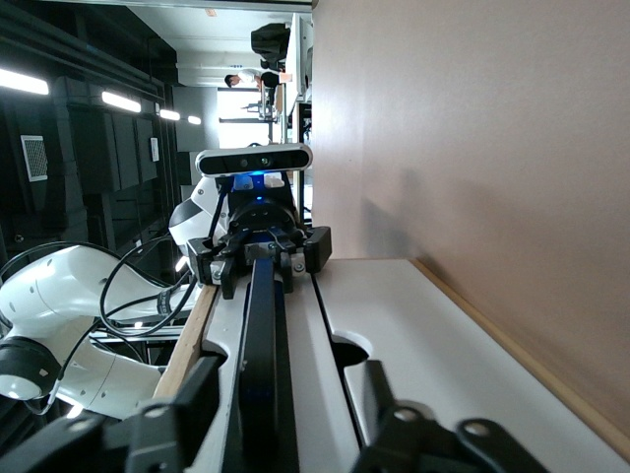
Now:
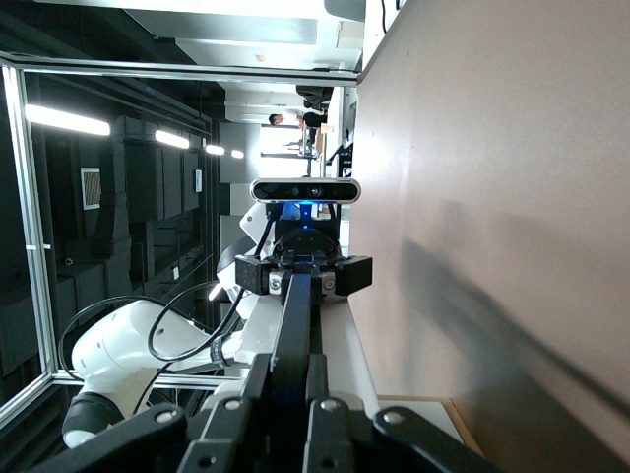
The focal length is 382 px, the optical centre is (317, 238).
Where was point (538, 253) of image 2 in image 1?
[498, 40]
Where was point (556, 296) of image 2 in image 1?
[517, 70]
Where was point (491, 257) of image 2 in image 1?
[450, 83]
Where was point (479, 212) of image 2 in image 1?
[437, 45]
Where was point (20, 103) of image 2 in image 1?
out of view
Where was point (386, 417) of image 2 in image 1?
on the gripper
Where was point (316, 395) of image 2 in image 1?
on the gripper
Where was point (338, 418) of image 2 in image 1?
on the gripper
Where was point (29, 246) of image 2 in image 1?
out of view
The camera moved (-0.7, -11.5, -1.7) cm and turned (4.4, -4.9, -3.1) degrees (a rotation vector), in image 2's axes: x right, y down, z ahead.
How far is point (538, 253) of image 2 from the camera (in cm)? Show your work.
Same point in image 1: (498, 40)
Lens distortion: small
With the camera's turn undone = (498, 40) rotated by (-4.4, 4.9, 3.1) degrees = (542, 79)
Disparity in y = 79 - 253 = -174 px
Pixels from centre = 79 - 238 = -159 px
Depth = (focal length × move down - pixels from centre × move ahead) / disparity = (382 × (-11.5) - (-159) × (-1.7)) / (-174) = (-4393 - 270.3) / (-174) = -4663.3 / (-174) = 26.8 cm
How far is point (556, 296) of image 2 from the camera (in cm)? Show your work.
Same point in image 1: (517, 70)
Lens distortion: small
With the camera's turn undone = (517, 70) rotated by (-4.4, 4.9, 3.1) degrees = (562, 108)
Disparity in y = 108 - 296 = -188 px
Pixels from centre = 108 - 238 = -130 px
Depth = (focal length × move down - pixels from centre × move ahead) / disparity = (382 × (-11.5) - (-130) × (-1.7)) / (-188) = (-4393 - 221) / (-188) = -4614 / (-188) = 24.5 cm
